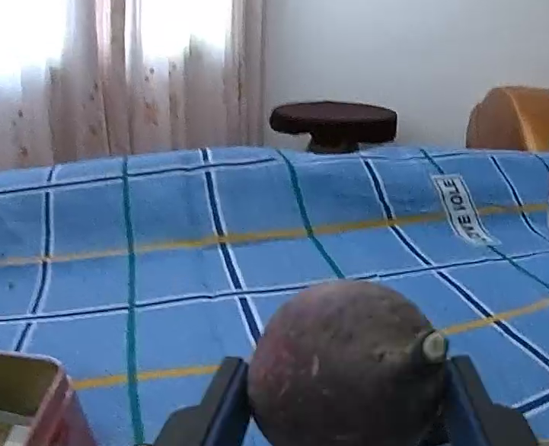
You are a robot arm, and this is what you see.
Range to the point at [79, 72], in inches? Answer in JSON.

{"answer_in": 50.8}

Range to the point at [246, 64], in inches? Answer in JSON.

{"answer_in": 93.6}

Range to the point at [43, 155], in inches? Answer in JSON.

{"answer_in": 48.7}

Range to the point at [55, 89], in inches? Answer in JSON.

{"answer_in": 50.2}

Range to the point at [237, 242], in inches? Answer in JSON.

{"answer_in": 15.5}

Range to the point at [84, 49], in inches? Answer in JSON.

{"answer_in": 49.8}

